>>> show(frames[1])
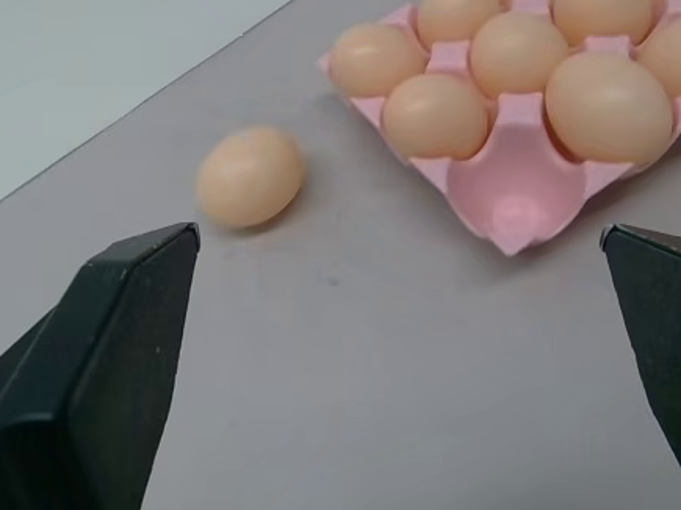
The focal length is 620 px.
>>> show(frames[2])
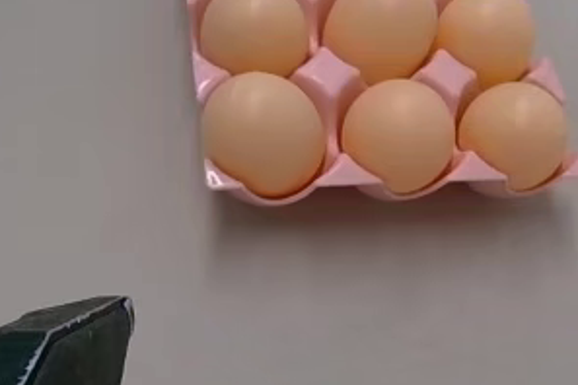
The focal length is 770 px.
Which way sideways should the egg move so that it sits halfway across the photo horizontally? left
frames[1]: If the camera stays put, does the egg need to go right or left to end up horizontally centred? left
